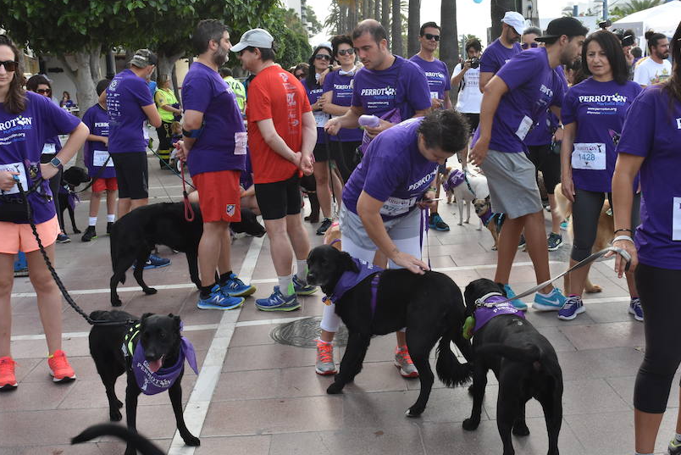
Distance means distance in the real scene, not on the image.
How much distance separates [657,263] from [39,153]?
3.65m

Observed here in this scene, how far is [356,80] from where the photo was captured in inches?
234

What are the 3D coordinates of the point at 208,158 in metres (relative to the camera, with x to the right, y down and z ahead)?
(-1.08, -0.57, 5.87)

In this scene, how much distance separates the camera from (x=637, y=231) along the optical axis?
3.18 metres

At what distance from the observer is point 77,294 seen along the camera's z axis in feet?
22.6

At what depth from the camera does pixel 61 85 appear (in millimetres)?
46918

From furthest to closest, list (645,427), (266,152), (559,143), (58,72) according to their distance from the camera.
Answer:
(58,72) → (559,143) → (266,152) → (645,427)

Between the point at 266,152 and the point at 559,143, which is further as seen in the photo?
the point at 559,143

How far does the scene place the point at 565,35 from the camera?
17.4 ft

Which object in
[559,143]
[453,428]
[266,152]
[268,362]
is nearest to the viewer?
[453,428]

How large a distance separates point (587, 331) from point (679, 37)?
105 inches

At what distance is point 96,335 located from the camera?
154 inches

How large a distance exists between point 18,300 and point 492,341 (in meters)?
4.92

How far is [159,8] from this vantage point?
1188 centimetres

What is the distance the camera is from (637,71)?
996cm

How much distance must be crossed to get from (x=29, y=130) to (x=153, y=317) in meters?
1.67

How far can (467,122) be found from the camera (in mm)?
3857

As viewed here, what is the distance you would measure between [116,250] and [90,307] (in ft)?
2.07

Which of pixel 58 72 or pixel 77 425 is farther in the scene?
pixel 58 72

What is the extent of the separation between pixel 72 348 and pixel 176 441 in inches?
75.2

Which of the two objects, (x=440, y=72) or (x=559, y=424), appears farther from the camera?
(x=440, y=72)

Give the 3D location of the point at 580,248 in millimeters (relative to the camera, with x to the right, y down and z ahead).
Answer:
(1827, 161, 5450)

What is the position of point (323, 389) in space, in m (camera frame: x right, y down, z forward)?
(-0.11, 1.00, 4.43)
